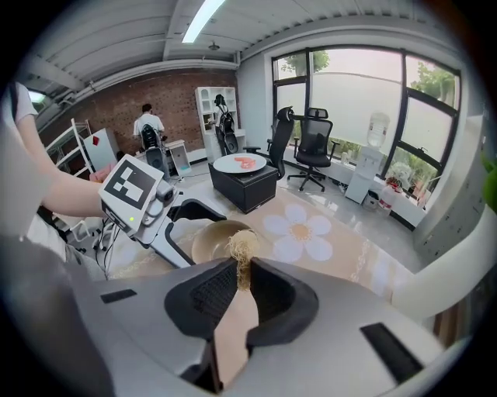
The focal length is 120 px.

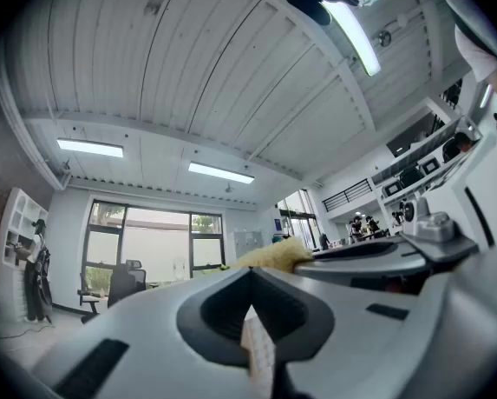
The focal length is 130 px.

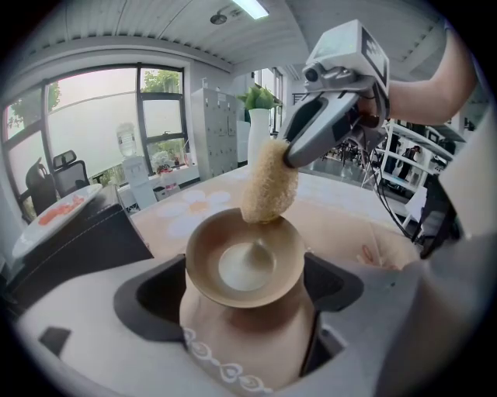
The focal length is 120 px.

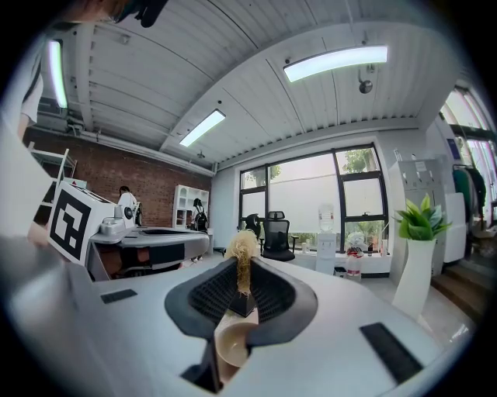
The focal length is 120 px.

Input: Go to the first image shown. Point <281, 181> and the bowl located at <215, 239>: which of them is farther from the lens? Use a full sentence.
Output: Given point <281, 181> and the bowl located at <215, 239>, the farther one from the lens is point <281, 181>.
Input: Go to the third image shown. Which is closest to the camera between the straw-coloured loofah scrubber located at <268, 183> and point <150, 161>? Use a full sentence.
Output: Comparing the straw-coloured loofah scrubber located at <268, 183> with point <150, 161>, the nearer to the camera is the straw-coloured loofah scrubber located at <268, 183>.
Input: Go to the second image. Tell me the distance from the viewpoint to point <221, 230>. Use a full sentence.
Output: The distance between the camera and point <221, 230> comes out to 3.87 metres.
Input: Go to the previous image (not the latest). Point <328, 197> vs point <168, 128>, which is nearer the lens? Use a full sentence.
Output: Comparing how far point <328, 197> and point <168, 128> are from the camera, the nearer is point <328, 197>.
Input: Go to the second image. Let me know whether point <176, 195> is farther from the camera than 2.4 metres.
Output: Yes.
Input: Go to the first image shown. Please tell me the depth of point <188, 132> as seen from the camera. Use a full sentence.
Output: The distance from the camera to point <188, 132> is 2.61 metres.
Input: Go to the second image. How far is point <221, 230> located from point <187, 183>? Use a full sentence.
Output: The real-world distance between point <221, 230> and point <187, 183> is approximately 1.75 metres.
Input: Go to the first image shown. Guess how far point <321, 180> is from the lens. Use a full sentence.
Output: In camera coordinates, point <321, 180> has a depth of 2.00 metres.
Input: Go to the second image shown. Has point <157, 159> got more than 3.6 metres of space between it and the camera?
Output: No.
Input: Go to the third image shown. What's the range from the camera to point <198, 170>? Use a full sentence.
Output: Point <198, 170> appears at a camera distance of 2.49 metres.
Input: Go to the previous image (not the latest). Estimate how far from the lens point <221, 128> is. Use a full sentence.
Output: Point <221, 128> has a depth from the camera of 2.16 metres.
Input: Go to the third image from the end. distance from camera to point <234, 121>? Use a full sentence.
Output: Measured from the camera, point <234, 121> is 1.75 metres away.
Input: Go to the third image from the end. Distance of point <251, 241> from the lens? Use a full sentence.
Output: The camera sees point <251, 241> at a depth of 3.39 metres.
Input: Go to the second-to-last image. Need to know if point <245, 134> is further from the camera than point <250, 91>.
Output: Yes.
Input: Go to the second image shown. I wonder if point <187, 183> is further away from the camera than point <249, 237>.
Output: No.
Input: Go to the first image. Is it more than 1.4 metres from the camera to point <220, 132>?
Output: Yes.
